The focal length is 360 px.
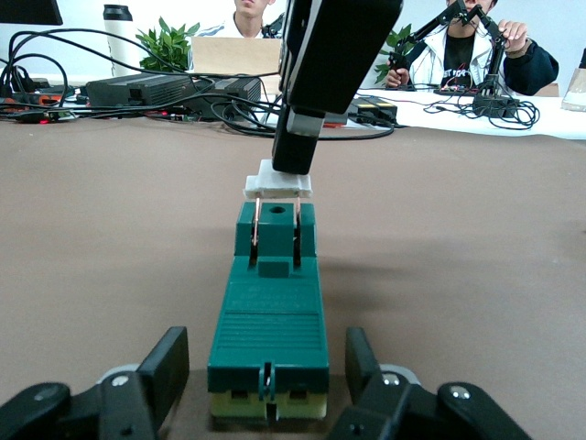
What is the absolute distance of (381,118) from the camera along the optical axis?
676 millimetres

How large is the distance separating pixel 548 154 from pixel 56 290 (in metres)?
0.588

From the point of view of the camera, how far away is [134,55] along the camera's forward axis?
78.9cm

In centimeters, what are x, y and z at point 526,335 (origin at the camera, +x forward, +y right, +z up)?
(17.9, 11.7, -5.7)

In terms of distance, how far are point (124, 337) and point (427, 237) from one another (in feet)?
0.695

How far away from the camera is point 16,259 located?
0.226 meters

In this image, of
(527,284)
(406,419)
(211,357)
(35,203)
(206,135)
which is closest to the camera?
(406,419)

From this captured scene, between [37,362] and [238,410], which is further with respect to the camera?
[37,362]

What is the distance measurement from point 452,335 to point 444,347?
0.44 inches

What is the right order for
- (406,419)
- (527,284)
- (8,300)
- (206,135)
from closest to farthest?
1. (406,419)
2. (8,300)
3. (527,284)
4. (206,135)

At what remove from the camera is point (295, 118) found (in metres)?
0.184

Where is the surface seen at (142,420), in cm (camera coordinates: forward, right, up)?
(8.5, -3.7, -4.8)

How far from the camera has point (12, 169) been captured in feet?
1.232

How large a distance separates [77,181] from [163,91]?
14.94 inches

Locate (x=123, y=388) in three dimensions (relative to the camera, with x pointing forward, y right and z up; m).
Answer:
(0.106, -0.052, -0.050)

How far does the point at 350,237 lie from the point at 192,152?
27.2cm

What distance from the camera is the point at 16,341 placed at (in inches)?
6.55

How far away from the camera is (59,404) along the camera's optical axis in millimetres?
98

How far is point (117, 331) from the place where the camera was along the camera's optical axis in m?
0.174

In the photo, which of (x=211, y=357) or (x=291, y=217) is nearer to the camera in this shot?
(x=211, y=357)

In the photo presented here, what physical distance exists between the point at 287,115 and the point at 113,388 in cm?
14.8

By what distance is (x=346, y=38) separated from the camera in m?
0.148

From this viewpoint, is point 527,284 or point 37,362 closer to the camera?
point 37,362
